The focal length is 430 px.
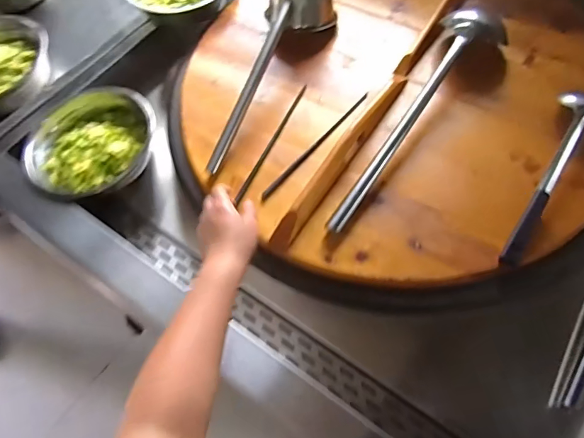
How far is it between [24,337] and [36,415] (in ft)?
0.808

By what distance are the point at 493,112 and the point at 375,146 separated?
211mm

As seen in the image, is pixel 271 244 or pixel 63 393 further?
pixel 63 393

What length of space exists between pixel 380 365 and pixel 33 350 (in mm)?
1142

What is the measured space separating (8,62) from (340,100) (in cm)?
69.4

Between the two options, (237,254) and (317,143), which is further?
(317,143)

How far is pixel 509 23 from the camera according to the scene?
80.0 centimetres

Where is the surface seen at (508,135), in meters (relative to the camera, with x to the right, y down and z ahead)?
(0.348, -0.134, 0.691)

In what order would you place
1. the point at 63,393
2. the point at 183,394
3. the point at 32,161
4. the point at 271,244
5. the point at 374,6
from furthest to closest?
the point at 63,393 > the point at 374,6 > the point at 32,161 > the point at 271,244 > the point at 183,394

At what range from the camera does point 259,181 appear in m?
0.691

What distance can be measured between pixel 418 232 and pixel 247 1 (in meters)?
0.620

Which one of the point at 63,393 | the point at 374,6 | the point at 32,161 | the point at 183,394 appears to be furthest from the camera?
the point at 63,393

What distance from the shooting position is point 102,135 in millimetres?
803

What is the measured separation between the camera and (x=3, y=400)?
1.343 meters

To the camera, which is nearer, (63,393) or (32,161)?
(32,161)

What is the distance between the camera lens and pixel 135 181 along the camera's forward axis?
801mm

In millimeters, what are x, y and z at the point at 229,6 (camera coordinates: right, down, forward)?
(-131, -445, 913)

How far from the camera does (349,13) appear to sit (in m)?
0.862

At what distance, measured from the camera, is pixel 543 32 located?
77.3cm

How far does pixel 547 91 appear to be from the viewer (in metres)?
0.710

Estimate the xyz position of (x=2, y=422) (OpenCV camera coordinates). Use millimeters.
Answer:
(-868, 612, 1322)

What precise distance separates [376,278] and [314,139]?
259 mm

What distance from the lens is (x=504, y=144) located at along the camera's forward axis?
68.7 cm
